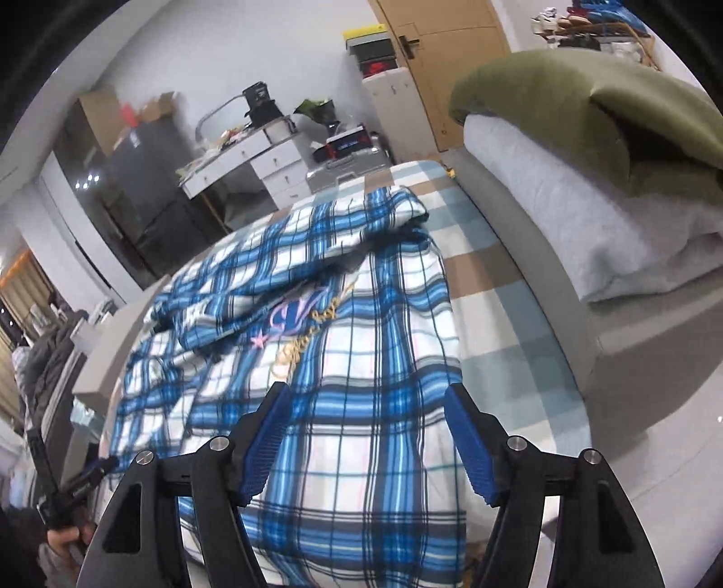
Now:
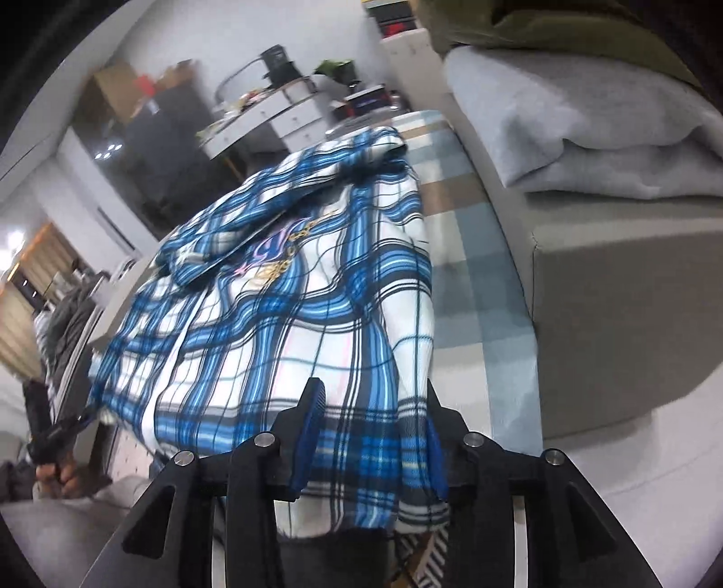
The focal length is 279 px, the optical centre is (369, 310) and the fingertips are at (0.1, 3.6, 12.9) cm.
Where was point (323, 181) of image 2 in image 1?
[348, 251]
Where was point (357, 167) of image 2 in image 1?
[379, 235]
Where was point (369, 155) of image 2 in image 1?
[392, 224]
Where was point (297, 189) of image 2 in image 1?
[323, 259]
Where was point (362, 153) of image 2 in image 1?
[385, 221]
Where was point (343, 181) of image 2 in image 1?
[363, 249]
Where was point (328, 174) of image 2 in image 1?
[353, 244]
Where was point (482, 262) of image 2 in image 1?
[536, 345]
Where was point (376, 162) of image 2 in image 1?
[397, 230]
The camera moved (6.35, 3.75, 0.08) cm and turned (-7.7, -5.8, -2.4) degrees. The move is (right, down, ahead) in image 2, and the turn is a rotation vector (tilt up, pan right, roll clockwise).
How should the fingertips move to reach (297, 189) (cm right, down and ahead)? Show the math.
Same point in image 1: (323, 259)
Lens distortion: too large to triangulate
Estimated depth ≈ 29.0 cm
Right of the camera ≈ -8.2 cm
Down from the camera ≈ -13.8 cm
Offset = (right, down, depth) - fingertips = (-8.2, -13.8, 29.0) - (0.1, 3.6, 12.9) = (-8.3, -17.4, 16.1) cm
Between the fingers? no
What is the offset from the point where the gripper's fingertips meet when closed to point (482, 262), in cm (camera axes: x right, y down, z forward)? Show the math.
Same point in image 1: (536, 345)
Lens distortion: too large to triangulate
Estimated depth ≈ 15.8 cm
Right of the camera ≈ 6.9 cm
Down from the camera ≈ -2.9 cm
Offset = (right, down, depth) - fingertips = (6.9, -2.9, 15.8) - (0.1, 3.6, 12.9) = (6.8, -6.5, 2.9) cm
Between the fingers? no
